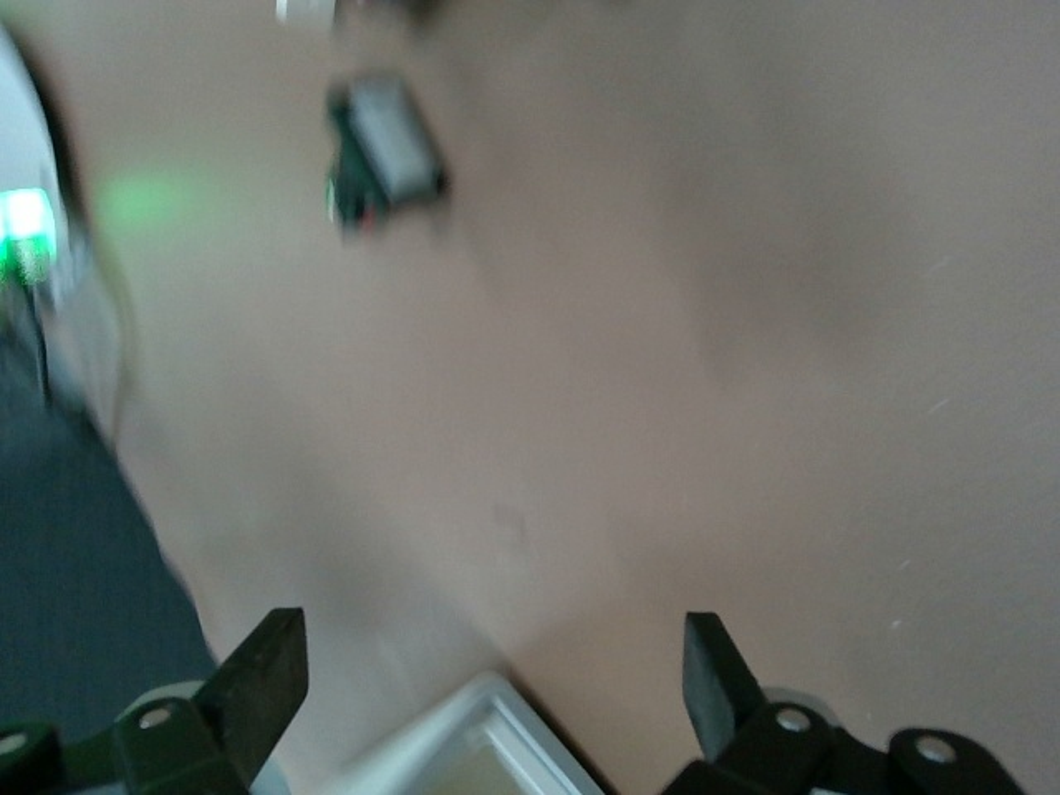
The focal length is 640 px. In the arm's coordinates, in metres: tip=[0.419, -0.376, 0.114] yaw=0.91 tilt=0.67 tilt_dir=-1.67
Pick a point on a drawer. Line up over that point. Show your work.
Drawer: pixel (482, 751)
Spot straight below the gripper: (677, 454)
Offset right in the image ~ -0.083 m
Offset up in the image ~ -0.194 m
Image right, in the arm's axes = (cos(yaw), sin(yaw)) = (cos(0.91), sin(0.91)) = (0.614, 0.790)
Image up, in the arm's axes = (-sin(yaw), cos(yaw)) = (-0.790, 0.614)
Move = offset right * image right + offset up * image up = -0.083 * (0.614, 0.790) + (-0.194) * (-0.790, 0.614) = (0.102, -0.185) m
Target = tip + move = (0.419, -0.376) + (0.102, -0.185) = (0.521, -0.561) m
Distance to move = sqrt(0.102**2 + (-0.185)**2) = 0.211 m
Lined up to begin with (within 0.02 m)? 0.211 >= 0.02, so no
